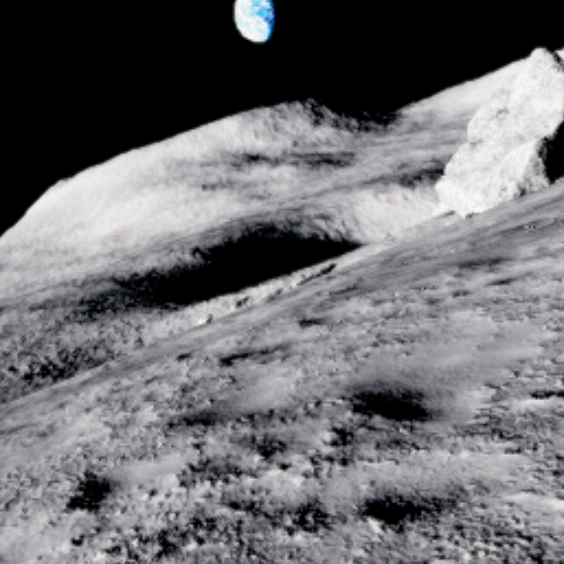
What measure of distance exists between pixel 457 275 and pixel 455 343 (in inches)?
107

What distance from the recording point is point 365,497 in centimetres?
302

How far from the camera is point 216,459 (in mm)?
4200

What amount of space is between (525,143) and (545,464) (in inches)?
1100

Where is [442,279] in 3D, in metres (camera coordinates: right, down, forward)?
(1.68, 0.00, 7.71)

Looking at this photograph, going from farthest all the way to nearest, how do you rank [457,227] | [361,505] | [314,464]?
[457,227] → [314,464] → [361,505]

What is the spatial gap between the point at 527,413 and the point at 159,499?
1.98 m

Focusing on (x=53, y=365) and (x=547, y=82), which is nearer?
(x=547, y=82)

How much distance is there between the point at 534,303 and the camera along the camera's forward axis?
17.8 feet

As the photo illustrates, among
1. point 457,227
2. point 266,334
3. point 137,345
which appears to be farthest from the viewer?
point 137,345

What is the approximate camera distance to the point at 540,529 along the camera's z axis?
2354mm

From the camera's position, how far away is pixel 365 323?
692cm

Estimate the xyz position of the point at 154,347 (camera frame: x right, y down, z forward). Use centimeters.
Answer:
(-387, 202, 2062)

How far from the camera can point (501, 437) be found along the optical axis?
10.4ft

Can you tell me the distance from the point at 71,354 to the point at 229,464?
2770 inches

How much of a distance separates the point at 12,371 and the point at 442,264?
67.5 m

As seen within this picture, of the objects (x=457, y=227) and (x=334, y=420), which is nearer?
(x=334, y=420)

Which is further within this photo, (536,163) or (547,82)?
(547,82)

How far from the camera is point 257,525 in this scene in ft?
10.1

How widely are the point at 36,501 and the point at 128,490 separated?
855 mm

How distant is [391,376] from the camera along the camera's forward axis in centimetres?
475

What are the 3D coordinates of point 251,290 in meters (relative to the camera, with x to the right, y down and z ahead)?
(-3.53, 1.13, 73.34)

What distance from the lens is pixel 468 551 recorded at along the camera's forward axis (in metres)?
2.36
